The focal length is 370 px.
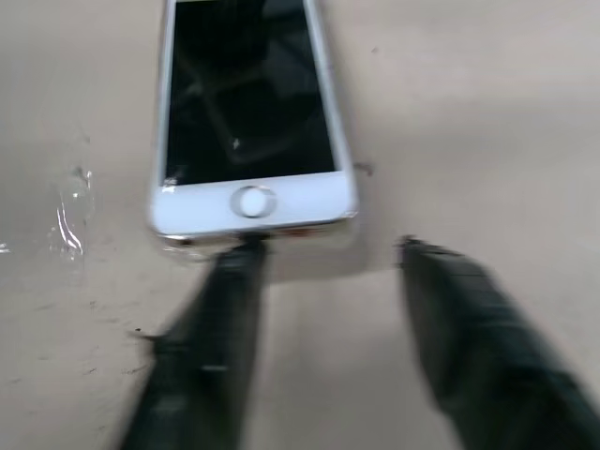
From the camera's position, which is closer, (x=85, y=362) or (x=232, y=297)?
(x=232, y=297)

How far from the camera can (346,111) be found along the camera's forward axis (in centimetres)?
14.4

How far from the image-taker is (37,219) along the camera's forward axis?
0.444ft

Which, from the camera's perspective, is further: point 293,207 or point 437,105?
point 437,105

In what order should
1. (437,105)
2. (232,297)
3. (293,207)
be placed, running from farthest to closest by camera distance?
(437,105) → (293,207) → (232,297)

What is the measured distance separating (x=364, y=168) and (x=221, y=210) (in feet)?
0.19

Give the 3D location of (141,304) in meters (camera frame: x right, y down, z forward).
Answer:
(-0.054, 0.028, 0.129)

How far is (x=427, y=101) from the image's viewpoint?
0.481 ft

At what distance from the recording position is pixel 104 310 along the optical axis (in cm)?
12.9

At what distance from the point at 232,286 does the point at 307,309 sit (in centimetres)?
5.4

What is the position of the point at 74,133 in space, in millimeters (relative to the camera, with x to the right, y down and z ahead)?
(-85, -35, 141)

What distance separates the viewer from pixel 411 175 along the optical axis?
139 mm

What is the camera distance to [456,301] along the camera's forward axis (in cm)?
6.8

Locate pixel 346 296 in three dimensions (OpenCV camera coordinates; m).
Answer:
(0.017, 0.024, 0.123)

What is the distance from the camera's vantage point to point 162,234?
0.368 feet

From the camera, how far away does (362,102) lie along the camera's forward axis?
145 mm

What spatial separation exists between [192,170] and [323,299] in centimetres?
5.9

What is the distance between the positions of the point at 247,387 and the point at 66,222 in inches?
3.97

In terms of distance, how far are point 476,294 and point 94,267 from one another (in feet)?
0.41

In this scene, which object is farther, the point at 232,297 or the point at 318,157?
the point at 318,157

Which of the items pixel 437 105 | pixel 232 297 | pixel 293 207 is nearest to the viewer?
pixel 232 297

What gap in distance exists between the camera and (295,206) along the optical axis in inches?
4.32

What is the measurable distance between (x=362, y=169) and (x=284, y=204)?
43 millimetres
